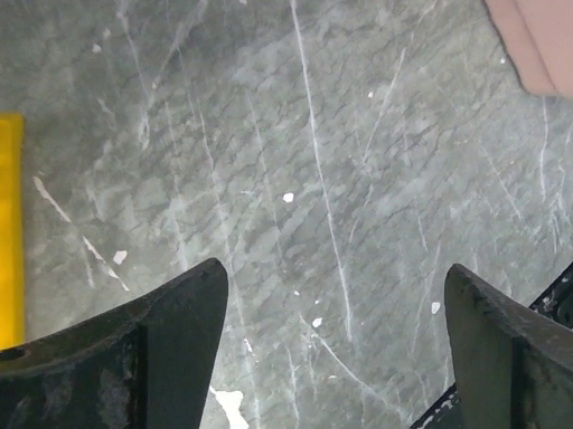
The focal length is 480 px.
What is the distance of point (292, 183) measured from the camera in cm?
33.8

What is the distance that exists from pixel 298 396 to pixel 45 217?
206 mm

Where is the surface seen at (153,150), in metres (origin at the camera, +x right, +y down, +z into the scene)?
(-0.079, -0.039, 0.307)

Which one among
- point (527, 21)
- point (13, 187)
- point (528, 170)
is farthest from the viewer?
point (528, 170)

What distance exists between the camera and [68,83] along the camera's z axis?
28.9 cm

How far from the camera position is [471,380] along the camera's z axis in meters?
0.109

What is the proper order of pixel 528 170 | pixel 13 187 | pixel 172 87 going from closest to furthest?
pixel 13 187 < pixel 172 87 < pixel 528 170

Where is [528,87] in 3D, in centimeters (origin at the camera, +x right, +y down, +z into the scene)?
(20.8, -10.9, 38.8)

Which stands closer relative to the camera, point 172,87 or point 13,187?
point 13,187

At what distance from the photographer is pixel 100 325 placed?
0.320ft

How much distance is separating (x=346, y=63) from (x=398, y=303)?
18.9 centimetres

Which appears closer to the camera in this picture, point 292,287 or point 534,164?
point 292,287

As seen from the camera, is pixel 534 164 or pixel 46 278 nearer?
pixel 46 278

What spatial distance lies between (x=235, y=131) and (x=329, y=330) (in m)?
0.160

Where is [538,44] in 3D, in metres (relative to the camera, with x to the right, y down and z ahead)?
(0.191, -0.130, 0.341)

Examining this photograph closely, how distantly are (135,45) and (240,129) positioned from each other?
7.7cm

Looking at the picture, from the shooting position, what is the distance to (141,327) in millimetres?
95

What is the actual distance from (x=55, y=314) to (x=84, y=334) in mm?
232

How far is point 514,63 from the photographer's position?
0.382 meters

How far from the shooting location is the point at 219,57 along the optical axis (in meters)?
0.314

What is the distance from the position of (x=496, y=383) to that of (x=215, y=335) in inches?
3.12

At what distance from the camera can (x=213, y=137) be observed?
0.318m

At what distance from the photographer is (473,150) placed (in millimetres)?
388
